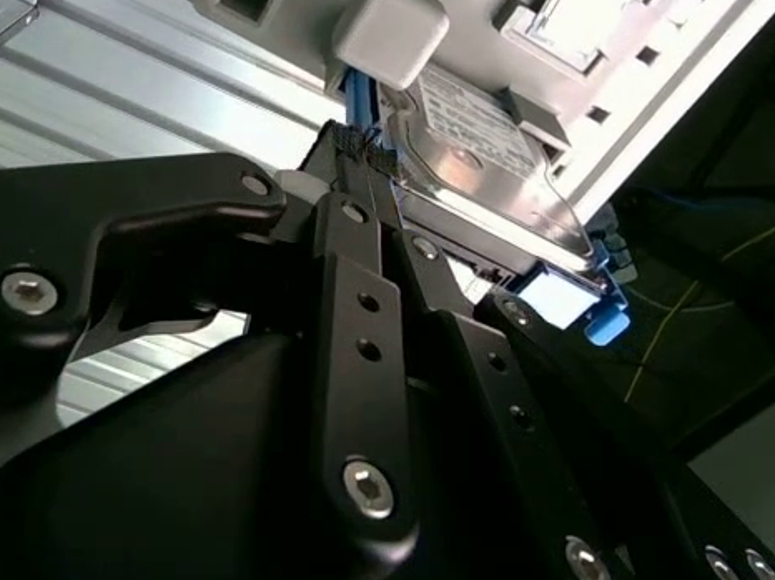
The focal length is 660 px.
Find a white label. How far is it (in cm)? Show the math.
Position in the image: (459, 112)
Edge pixels: (421, 89), (537, 161)
Apparent span = √((537 - 421)² + (161 - 89)²) = 137 px
True span ≈ 6.3 cm
Distance = focal length × true span / apparent span = 660 × 6.3 / 137 = 30.4 cm
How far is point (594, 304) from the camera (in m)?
0.246
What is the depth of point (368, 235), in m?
0.122
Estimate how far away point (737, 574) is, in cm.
7.9
